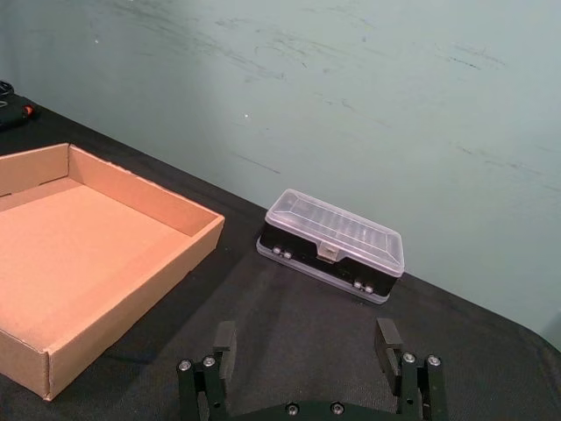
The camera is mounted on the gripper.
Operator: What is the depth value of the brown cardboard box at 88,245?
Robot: 31.0 cm
